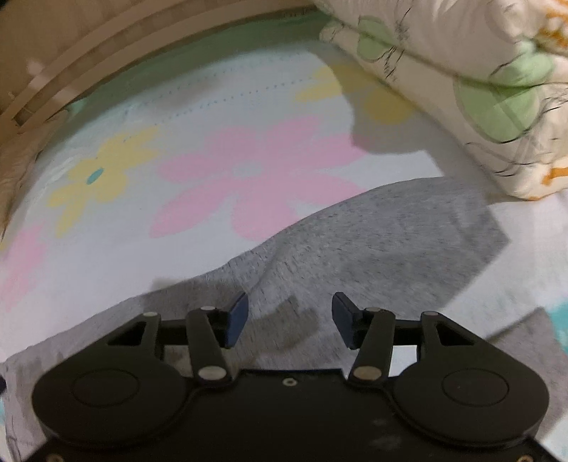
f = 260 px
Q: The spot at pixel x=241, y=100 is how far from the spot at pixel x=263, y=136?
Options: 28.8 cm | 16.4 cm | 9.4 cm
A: 9.4 cm
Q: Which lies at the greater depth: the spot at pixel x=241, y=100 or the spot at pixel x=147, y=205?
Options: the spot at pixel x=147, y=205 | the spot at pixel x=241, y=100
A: the spot at pixel x=241, y=100
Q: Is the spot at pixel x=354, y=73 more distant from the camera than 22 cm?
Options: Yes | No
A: Yes
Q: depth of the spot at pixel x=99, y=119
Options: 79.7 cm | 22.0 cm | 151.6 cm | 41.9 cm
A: 41.9 cm
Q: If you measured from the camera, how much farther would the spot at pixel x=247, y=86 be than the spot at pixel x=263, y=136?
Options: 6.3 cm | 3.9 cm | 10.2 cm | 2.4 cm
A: 6.3 cm
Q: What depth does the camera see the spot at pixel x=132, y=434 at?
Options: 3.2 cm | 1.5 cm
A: 3.2 cm
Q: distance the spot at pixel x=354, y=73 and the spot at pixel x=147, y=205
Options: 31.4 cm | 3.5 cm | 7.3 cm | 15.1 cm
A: 31.4 cm
